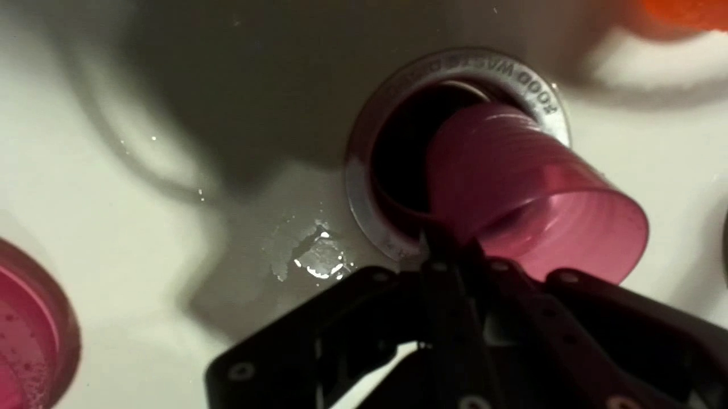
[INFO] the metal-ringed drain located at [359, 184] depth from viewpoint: 198mm
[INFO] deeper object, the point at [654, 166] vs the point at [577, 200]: The point at [654, 166]
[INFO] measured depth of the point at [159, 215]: 192mm
